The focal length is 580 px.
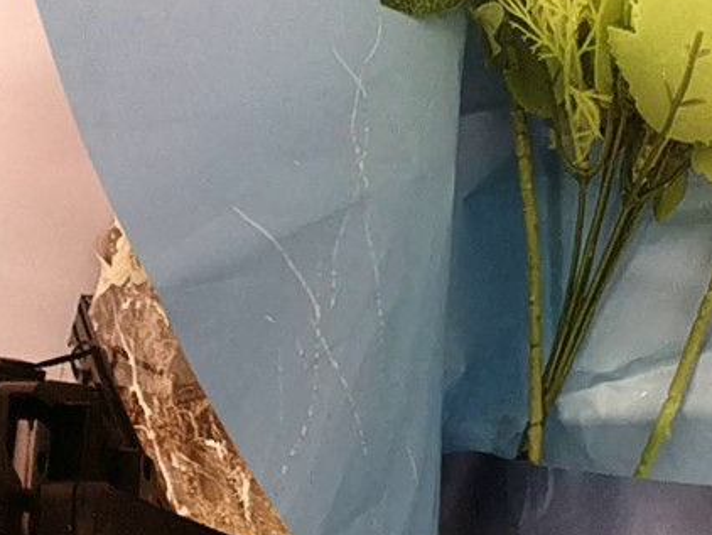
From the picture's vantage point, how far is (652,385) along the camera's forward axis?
0.559ft

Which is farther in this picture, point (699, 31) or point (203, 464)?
point (203, 464)

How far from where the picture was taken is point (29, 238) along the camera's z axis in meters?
0.653

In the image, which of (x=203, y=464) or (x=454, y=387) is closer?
(x=454, y=387)

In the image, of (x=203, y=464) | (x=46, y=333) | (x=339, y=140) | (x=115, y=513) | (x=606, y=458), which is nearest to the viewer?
(x=115, y=513)

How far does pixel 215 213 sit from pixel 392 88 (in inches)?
2.62

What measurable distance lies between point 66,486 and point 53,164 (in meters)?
0.632

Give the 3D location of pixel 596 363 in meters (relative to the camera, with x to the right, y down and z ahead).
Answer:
(0.084, 0.033, 0.188)

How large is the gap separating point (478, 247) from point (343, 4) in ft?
0.367

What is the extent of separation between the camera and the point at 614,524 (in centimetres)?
14.5

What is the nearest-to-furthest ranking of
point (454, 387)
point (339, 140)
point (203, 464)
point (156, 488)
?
point (339, 140) < point (454, 387) < point (203, 464) < point (156, 488)

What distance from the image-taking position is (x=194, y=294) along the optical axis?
0.367ft

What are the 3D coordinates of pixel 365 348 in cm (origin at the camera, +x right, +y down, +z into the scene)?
(0.2, 1.9, 13.6)

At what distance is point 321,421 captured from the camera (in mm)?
124

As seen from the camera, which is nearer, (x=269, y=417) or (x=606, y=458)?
(x=269, y=417)

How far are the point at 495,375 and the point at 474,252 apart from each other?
4.9 cm

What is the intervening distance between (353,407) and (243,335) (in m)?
0.031

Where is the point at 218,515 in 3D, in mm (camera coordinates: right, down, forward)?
(-94, 165, 357)

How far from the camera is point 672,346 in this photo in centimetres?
16.8

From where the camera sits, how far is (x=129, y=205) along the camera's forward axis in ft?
0.349

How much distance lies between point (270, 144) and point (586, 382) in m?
0.135

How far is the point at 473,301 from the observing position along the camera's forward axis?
0.735ft

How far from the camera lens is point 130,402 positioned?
1.665 feet
